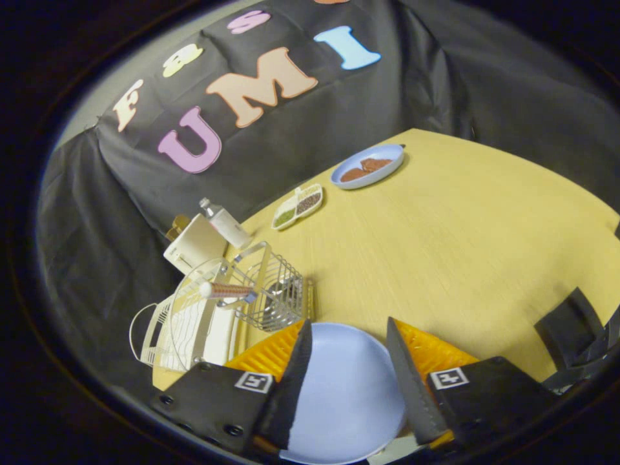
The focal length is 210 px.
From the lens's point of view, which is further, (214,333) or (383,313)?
(214,333)

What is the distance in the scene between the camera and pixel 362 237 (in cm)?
33.9

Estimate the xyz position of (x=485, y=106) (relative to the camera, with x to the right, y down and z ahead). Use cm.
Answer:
(63.7, -59.4, 45.1)

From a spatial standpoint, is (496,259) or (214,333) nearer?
(496,259)

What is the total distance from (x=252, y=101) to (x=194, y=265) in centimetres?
70.8

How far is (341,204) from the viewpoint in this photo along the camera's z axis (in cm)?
46.5

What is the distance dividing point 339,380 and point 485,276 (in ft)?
0.671

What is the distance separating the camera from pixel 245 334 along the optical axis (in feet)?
1.022

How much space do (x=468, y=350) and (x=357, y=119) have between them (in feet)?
2.702

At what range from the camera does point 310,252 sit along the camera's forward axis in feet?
1.306

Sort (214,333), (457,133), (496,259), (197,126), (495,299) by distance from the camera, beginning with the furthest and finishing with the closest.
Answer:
1. (197,126)
2. (457,133)
3. (214,333)
4. (496,259)
5. (495,299)

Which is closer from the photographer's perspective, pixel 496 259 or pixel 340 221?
pixel 496 259

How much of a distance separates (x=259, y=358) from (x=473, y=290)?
0.213 metres

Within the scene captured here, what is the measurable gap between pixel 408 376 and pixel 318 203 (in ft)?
1.517

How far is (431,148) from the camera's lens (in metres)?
0.441

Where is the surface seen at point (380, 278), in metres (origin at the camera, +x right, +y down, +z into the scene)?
(0.090, 0.069, 0.259)

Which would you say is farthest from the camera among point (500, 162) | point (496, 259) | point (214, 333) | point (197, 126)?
point (197, 126)

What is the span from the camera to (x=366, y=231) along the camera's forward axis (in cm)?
34.7

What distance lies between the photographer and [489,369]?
1.75 inches

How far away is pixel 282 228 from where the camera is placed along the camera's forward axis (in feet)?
1.768

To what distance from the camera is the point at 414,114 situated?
1.991ft

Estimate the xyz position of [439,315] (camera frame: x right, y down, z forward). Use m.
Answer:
(0.129, 0.099, 0.171)

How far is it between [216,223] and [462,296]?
1.918 ft
